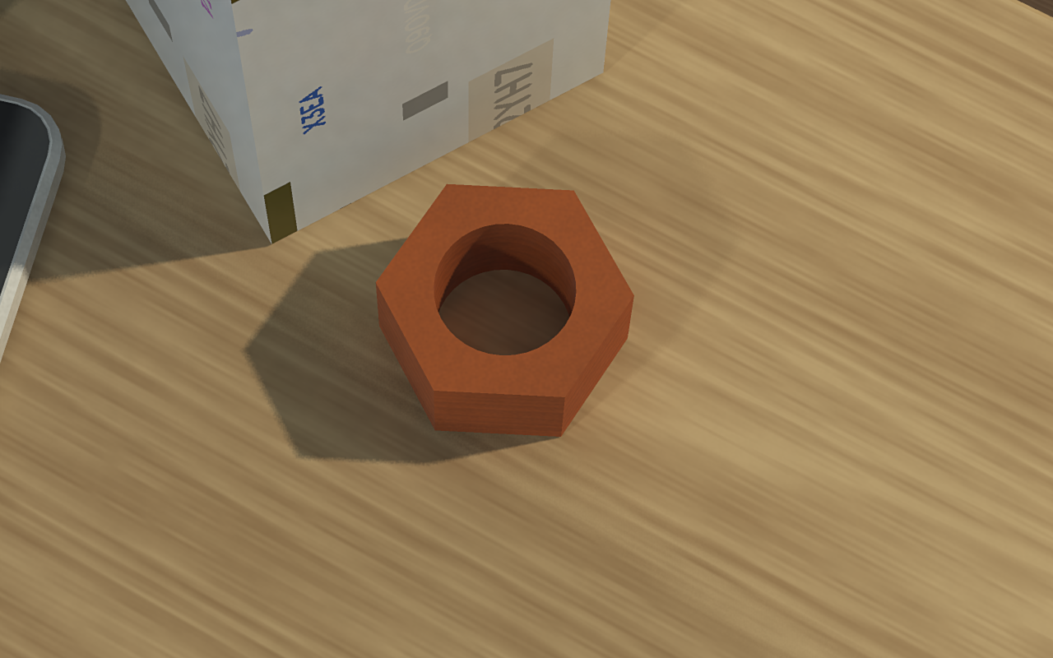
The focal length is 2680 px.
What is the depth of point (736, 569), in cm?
46.3
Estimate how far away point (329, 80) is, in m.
0.439
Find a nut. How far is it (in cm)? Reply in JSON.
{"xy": [516, 243], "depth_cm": 47.1}
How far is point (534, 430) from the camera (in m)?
0.469
